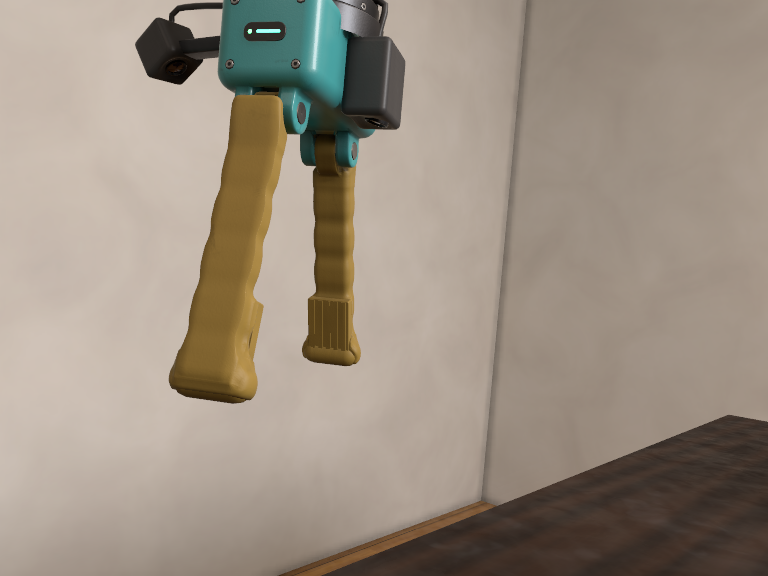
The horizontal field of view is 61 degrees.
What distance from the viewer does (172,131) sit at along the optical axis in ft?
5.393

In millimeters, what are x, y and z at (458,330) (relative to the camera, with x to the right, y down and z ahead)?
(307, 175, 2690)

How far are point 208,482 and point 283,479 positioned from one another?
279 mm

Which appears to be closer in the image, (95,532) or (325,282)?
(325,282)

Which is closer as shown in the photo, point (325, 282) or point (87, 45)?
point (325, 282)

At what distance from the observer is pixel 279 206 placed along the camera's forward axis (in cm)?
192.4

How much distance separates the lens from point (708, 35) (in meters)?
2.408

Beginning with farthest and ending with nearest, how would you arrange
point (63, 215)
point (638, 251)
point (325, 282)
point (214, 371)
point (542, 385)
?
point (542, 385)
point (638, 251)
point (63, 215)
point (325, 282)
point (214, 371)

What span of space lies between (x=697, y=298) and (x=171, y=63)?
2.400 meters

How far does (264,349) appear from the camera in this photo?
75.61 inches

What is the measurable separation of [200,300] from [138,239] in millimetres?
1447

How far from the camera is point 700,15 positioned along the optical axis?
243.0 centimetres

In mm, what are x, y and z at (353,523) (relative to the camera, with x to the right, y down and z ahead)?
(-106, 822, 2280)

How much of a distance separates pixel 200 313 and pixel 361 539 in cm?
224.7

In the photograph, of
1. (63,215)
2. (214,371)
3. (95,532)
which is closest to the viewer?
(214,371)

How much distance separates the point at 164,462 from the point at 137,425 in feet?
0.445

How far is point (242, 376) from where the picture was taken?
0.246 m

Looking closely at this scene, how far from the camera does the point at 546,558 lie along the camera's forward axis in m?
0.491

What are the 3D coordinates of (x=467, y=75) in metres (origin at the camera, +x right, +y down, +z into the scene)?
(0.333, -0.847, 2.604)

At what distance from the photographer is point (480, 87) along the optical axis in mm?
2681

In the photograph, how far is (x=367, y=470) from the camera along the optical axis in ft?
7.599

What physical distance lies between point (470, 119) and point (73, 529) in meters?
1.988

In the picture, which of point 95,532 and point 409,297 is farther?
point 409,297
